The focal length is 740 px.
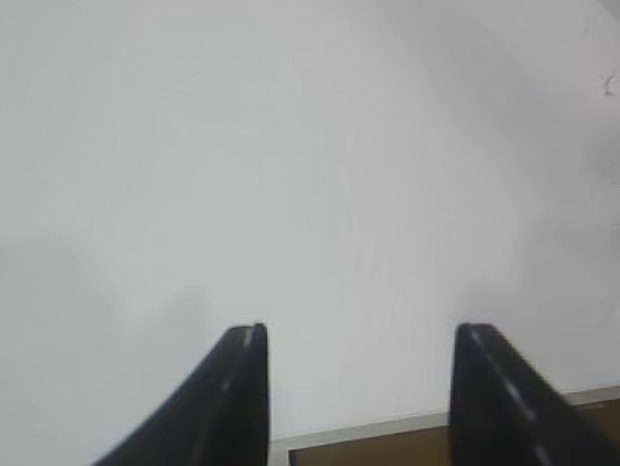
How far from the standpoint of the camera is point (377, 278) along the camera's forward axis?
0.380 metres

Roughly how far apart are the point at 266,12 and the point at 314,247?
197mm

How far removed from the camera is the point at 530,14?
473mm

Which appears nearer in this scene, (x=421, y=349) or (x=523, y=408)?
(x=523, y=408)

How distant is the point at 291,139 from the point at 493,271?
0.144 m

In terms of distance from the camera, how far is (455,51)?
0.463m

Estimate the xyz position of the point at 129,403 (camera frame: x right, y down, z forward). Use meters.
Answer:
(-0.084, 0.080, 0.360)

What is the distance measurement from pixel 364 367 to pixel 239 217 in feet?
0.369

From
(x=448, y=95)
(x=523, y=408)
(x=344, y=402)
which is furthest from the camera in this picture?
(x=448, y=95)

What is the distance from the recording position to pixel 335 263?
388 millimetres

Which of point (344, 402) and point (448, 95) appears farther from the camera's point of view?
point (448, 95)

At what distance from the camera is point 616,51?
0.446 metres

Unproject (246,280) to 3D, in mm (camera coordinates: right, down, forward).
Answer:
(-33, 24, 389)

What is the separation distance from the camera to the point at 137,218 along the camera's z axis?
41.9cm

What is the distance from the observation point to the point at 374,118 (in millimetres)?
440

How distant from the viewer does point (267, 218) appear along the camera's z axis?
1.340 feet

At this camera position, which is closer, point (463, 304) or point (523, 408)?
point (523, 408)

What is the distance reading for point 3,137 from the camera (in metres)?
0.466

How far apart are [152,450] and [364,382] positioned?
0.902 feet

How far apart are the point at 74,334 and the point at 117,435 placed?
6.0cm

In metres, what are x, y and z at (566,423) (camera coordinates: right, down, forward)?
(0.030, 0.022, 0.087)

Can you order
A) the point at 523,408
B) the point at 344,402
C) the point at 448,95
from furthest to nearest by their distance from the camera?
the point at 448,95 → the point at 344,402 → the point at 523,408

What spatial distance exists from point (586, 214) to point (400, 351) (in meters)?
0.125
